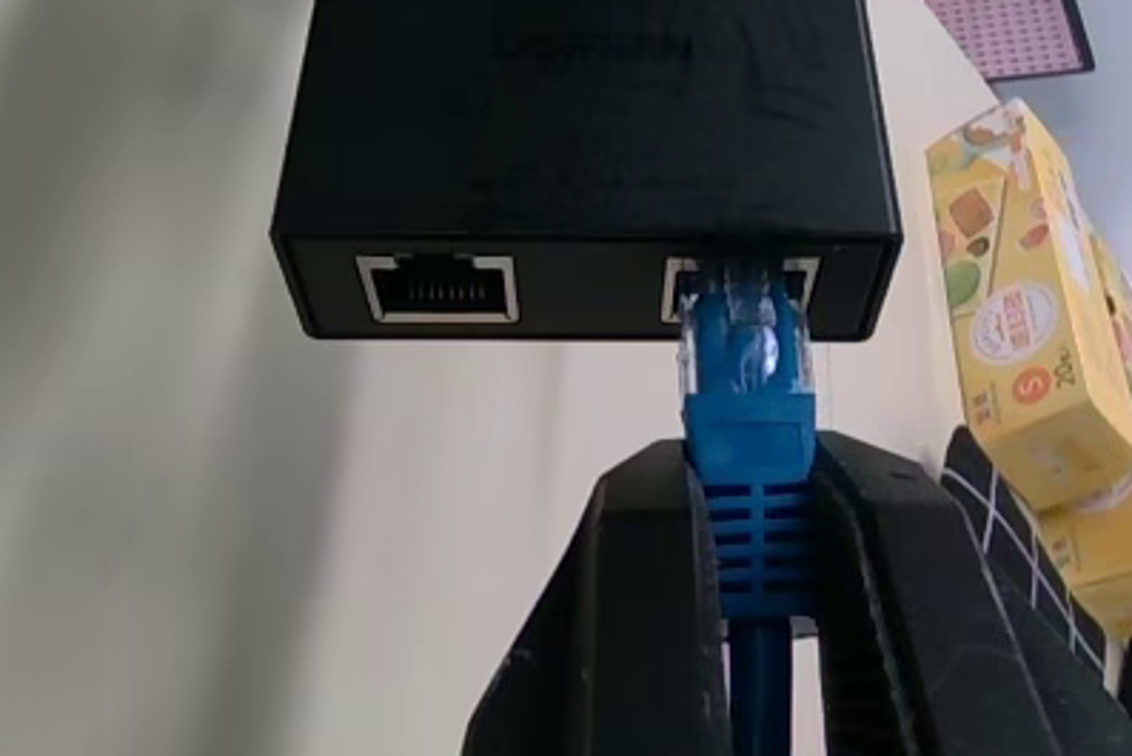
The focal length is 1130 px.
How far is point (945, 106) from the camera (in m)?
0.659
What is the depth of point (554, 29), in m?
0.123
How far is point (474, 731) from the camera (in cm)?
6.9
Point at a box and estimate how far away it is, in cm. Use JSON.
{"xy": [1045, 397], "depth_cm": 46.3}
